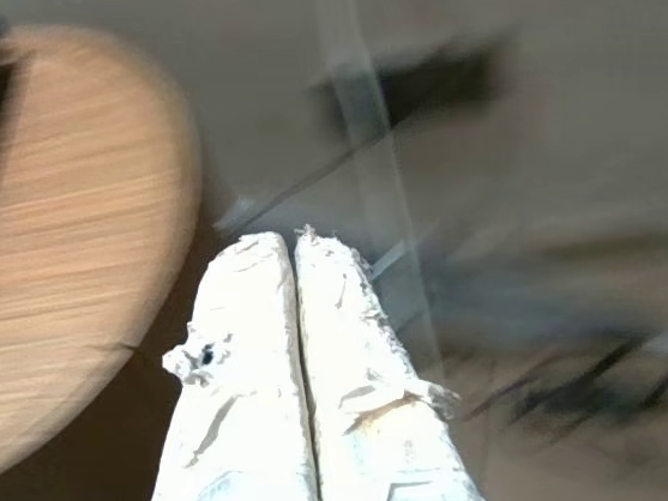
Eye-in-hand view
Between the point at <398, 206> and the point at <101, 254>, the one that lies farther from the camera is the point at <398, 206>.
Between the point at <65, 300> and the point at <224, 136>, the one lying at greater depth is the point at <224, 136>.
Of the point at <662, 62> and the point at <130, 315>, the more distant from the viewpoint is the point at <662, 62>.
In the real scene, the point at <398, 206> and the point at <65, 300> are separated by 0.566 m, point to point.
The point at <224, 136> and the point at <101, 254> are 0.396 m apart.
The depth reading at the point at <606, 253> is 1.047 m.
